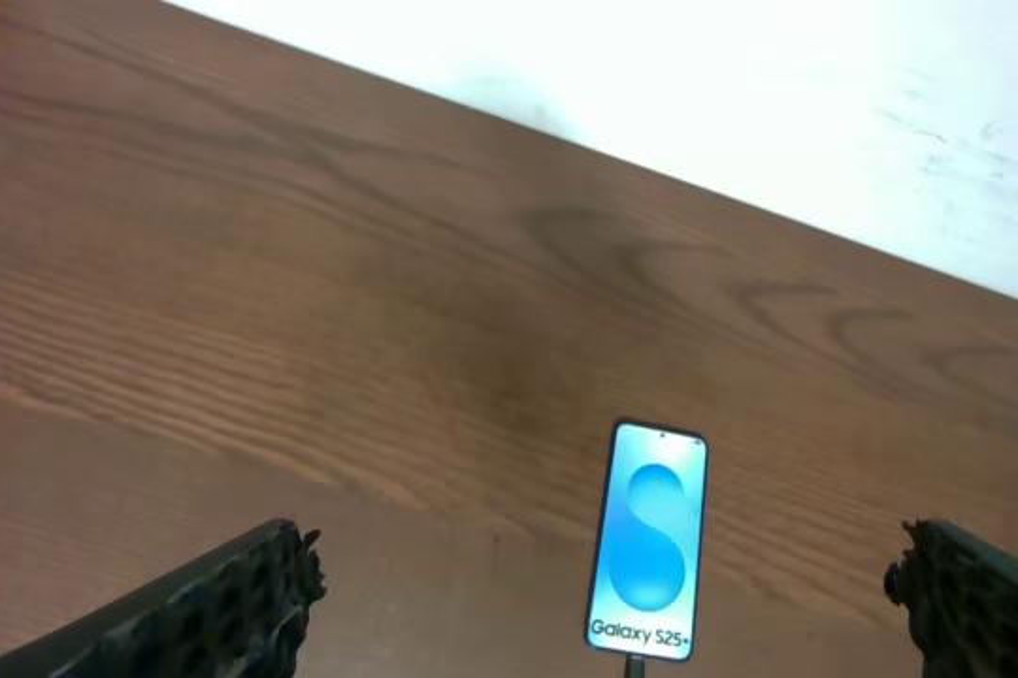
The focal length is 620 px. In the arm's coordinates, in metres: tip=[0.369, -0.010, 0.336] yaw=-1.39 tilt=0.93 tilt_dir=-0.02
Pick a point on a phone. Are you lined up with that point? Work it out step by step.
Phone: pixel (653, 515)
Where the gripper would land if lowered vertically: (457, 614)
Error right in the image ≈ 0.131 m
Error up in the image ≈ 0.068 m
Image right, in the arm's axes = (cos(yaw), sin(yaw)) = (cos(-1.39), sin(-1.39)) = (0.180, -0.984)
Image up, in the arm's axes = (-sin(yaw), cos(yaw)) = (0.984, 0.180)
Move = error right × image right + error up × image up = 0.131 × (0.180, -0.984) + 0.068 × (0.984, 0.180) = (0.090, -0.117) m
New position = tip + move = (0.369, -0.010) + (0.090, -0.117) = (0.459, -0.127) m
Length of the move = √(0.090² + (-0.117)²) = 0.148 m
Lined up (within 0.02 m)? 0.148 ≥ 0.02, so no
